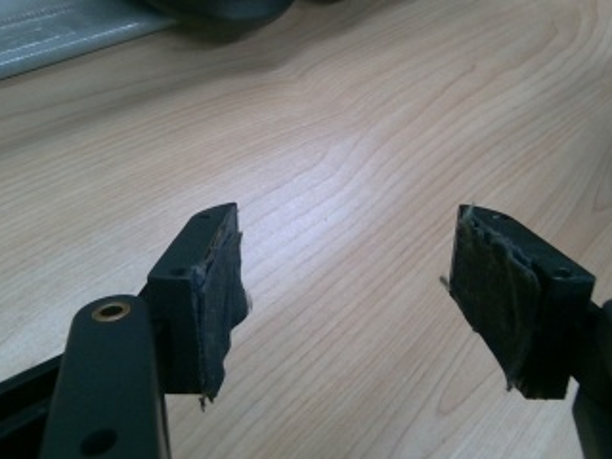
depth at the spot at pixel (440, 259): 21.8 cm
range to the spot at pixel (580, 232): 26.0 cm
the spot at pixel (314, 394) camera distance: 17.0 cm
